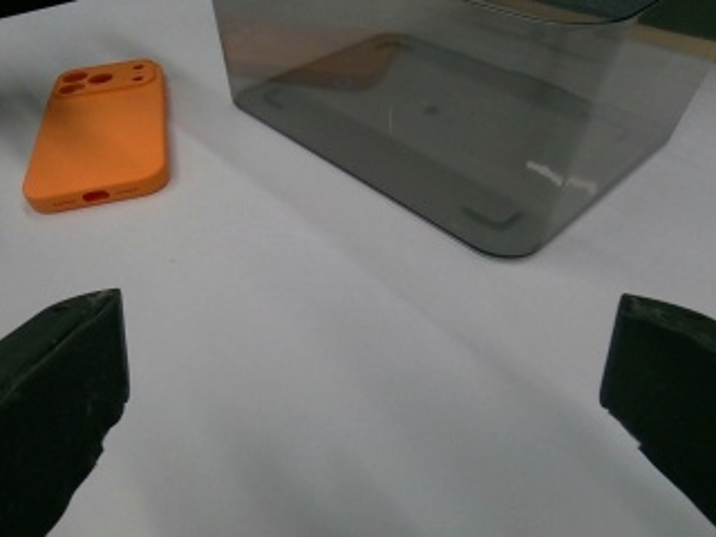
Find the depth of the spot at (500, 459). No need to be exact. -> 16 centimetres
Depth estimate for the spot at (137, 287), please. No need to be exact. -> 21 centimetres
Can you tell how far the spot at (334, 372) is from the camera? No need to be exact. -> 18 centimetres
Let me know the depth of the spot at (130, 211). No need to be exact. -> 24 centimetres
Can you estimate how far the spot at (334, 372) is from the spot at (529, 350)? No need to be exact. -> 7 centimetres
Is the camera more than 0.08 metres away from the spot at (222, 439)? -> Yes
